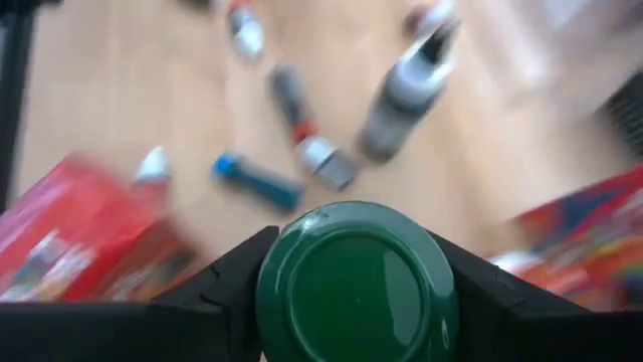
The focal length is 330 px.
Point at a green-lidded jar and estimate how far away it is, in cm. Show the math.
Position in the image: (358, 300)
Endpoints: (258, 281), (453, 281)
Size in the image = 453 − 258 = 195 px
Actual size ≈ 4.3 cm
Distance = focal length × actual size / size in the image = 330 × 4.3 / 195 = 7.3 cm
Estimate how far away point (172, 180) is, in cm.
23.7
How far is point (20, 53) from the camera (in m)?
0.26
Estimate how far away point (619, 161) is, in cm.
28.9
